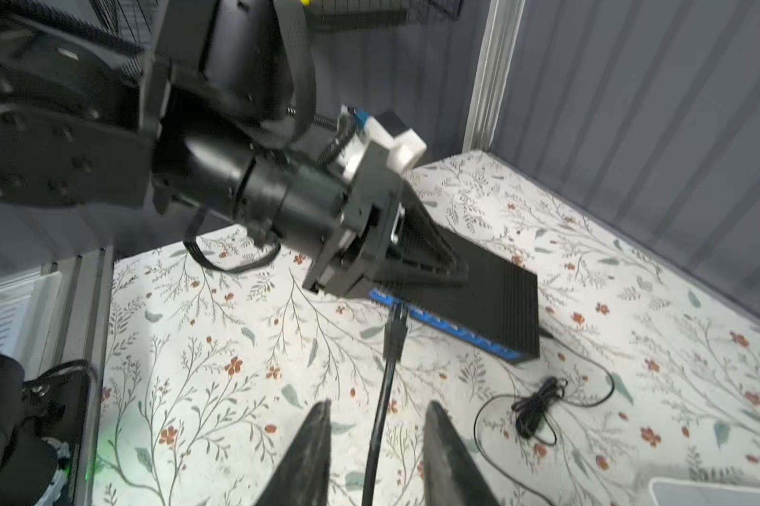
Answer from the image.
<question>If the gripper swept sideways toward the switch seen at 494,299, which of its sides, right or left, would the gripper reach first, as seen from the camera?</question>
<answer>Left</answer>
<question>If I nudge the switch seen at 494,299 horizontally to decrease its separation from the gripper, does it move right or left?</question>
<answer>Left</answer>
